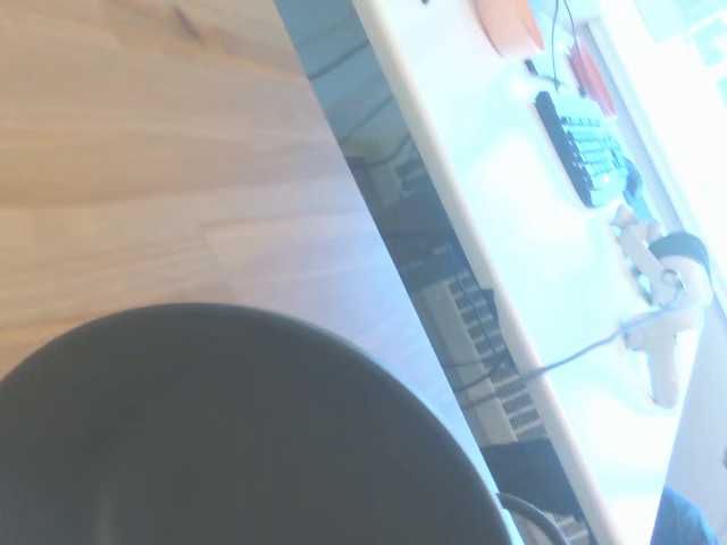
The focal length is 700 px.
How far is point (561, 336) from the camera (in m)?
0.70
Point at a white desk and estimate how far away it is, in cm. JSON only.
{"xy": [511, 227], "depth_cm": 70.4}
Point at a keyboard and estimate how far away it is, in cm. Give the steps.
Location: (582, 149)
Edge pixels: (561, 93), (613, 200)
Apparent size = √((613 − 561)² + (200 − 93)²) = 119 px
Physical size ≈ 18.2 cm
Depth = focal length × physical size / apparent size = 700 × 18.2 / 119 = 107.1 cm
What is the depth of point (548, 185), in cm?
89.3
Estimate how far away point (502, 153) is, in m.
0.78
